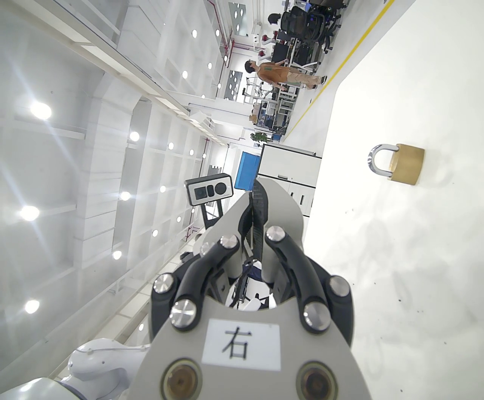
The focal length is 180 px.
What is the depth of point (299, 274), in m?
0.070
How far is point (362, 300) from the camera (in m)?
0.246
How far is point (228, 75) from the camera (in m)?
6.044
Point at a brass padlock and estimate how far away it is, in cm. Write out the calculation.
Location: (407, 158)
Edges: (390, 180), (399, 143)
Apparent span = √((399 − 390)² + (180 − 143)²) = 38 px
True span ≈ 4.3 cm
Depth = focal length × true span / apparent span = 180 × 4.3 / 38 = 20.4 cm
